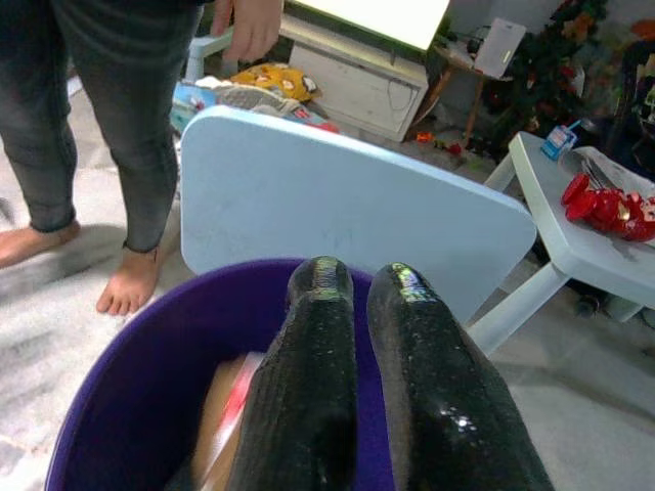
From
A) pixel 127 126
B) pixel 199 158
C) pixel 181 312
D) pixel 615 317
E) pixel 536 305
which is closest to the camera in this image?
pixel 181 312

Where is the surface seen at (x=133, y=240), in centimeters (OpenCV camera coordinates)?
(-42.2, -0.2, 88.8)

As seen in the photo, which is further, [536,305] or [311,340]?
[536,305]

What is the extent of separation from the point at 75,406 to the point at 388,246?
12.43 inches

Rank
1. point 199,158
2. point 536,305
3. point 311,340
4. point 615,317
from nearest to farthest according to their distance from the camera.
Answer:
point 311,340
point 199,158
point 536,305
point 615,317

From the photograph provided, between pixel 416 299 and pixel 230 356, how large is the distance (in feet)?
1.042

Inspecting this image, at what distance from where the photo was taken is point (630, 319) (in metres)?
1.412

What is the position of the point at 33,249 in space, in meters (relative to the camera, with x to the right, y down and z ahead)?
(-0.647, 0.017, 0.901)

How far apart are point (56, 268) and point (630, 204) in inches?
46.57

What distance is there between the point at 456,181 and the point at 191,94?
78.9 centimetres

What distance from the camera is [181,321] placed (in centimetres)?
28.9

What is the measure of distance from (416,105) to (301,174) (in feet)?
4.676

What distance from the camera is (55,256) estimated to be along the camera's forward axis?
940mm

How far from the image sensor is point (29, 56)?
0.566m

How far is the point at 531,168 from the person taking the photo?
95.0 cm

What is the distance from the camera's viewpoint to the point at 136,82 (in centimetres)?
54.9

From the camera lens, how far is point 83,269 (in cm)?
93.7

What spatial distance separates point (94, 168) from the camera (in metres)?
1.184

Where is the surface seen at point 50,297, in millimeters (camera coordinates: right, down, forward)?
(-588, 117, 870)

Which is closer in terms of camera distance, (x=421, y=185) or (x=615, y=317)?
(x=421, y=185)

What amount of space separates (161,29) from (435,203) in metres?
0.381

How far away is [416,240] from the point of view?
0.447 meters

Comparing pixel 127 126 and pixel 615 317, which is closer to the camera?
pixel 127 126
